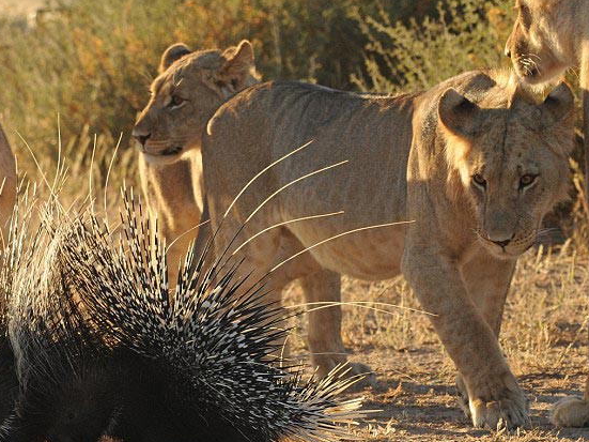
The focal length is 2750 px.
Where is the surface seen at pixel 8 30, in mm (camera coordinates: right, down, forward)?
(-2972, -1974, 28488)

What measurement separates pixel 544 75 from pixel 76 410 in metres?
3.09

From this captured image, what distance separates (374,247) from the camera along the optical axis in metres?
11.6

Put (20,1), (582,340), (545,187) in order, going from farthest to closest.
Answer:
(20,1) > (582,340) > (545,187)

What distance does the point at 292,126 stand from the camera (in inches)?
488

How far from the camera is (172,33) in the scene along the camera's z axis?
76.7 feet

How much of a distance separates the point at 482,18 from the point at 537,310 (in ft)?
18.7

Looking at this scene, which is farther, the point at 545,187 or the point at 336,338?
the point at 336,338

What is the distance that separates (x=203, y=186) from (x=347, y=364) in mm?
1354

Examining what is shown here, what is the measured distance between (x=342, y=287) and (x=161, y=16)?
257 inches

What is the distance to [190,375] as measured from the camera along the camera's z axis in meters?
10.1

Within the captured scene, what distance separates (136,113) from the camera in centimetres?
2341

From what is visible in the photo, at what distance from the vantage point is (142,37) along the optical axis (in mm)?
23560

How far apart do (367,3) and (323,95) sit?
10.4 meters

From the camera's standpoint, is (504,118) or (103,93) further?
(103,93)

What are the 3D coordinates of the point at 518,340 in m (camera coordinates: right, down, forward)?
(1.17, 0.63, 14.39)

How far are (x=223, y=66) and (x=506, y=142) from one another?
4340 millimetres

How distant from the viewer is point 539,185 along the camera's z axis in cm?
1007

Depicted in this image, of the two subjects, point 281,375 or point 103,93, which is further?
point 103,93

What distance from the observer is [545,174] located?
33.0ft

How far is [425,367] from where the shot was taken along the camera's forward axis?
1408cm

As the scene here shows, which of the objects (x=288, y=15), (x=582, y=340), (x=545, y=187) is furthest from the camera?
(x=288, y=15)

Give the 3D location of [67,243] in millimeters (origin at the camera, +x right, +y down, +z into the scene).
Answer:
(-831, 82, 10077)
